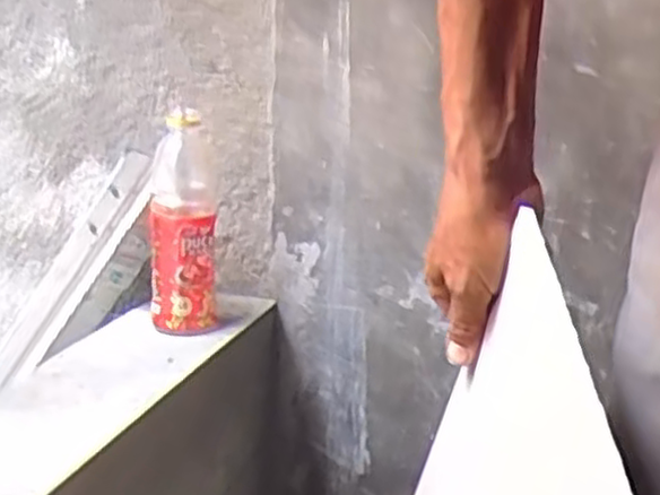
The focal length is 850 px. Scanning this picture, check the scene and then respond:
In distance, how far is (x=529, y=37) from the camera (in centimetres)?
49.5

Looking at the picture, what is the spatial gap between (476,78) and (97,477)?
13.34 inches

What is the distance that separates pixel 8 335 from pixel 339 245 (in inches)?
14.33

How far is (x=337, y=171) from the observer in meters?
0.774

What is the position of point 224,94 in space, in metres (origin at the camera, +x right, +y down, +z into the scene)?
(-0.096, -0.139, 0.774)

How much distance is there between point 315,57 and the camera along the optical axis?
752 mm

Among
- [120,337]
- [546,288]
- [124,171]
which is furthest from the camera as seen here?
[124,171]

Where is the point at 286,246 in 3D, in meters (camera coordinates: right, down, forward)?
(-0.041, -0.001, 0.806)

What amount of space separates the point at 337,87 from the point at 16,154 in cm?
33.7

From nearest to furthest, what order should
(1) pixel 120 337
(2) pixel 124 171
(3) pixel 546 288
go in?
(3) pixel 546 288
(1) pixel 120 337
(2) pixel 124 171

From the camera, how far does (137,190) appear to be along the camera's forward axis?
2.635 feet

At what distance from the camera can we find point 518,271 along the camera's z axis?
1.642 ft

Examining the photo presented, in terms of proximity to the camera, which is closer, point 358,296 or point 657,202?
point 657,202

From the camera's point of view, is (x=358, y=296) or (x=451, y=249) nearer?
(x=451, y=249)

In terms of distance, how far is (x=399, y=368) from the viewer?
2.731 feet

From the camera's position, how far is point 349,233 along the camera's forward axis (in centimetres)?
78.4

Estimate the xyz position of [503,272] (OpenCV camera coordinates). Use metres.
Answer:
(0.103, 0.015, 0.505)

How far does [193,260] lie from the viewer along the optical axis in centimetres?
71.2

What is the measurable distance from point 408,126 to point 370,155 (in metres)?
0.043

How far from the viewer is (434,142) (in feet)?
2.486

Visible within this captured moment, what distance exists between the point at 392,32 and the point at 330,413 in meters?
0.365

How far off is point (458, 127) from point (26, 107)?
513 mm
